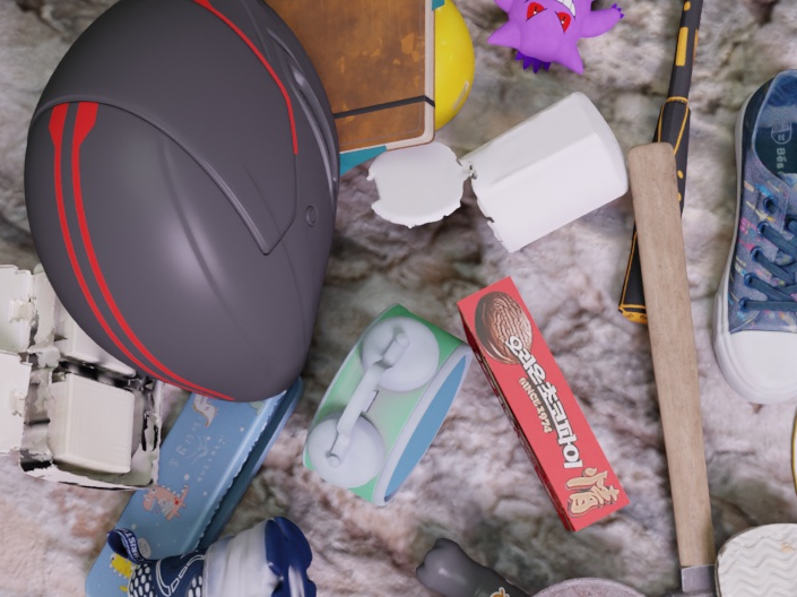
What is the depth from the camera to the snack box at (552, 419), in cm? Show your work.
Edge pixels: (479, 290), (600, 519)
Real size across the view ≈ 16.8 cm
Size in the image = √((600 - 479)² + (519 - 290)²) = 259 px
Focal length ≈ 1040 px
Distance = focal length × real size / size in the image = 1040 × 16.8 / 259 = 67.5 cm
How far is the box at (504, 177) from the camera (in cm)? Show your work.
Edge pixels: (374, 212), (615, 136)
Real size across the view ≈ 17.1 cm
Size in the image = √((615 - 374)² + (212 - 136)²) = 253 px
Distance = focal length × real size / size in the image = 1040 × 17.1 / 253 = 70.3 cm
